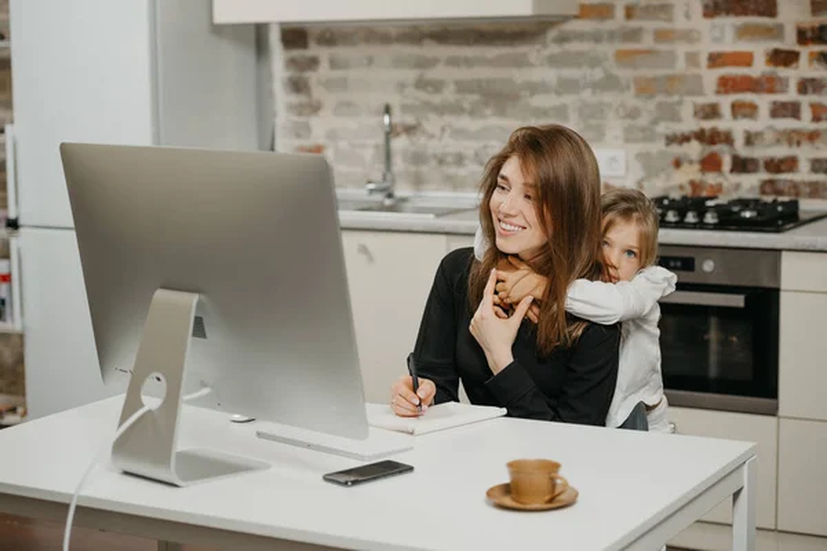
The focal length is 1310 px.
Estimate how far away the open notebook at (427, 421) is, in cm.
238.5
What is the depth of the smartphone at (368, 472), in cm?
204.9
